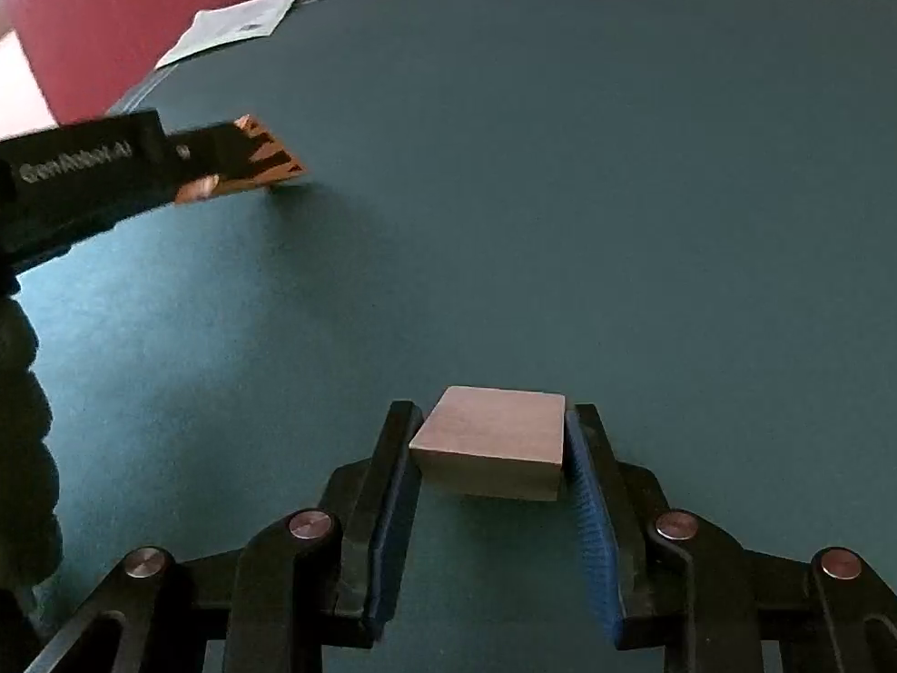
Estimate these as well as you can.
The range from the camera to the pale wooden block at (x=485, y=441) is 10.5 cm.
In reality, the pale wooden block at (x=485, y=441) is 2.9 cm wide.
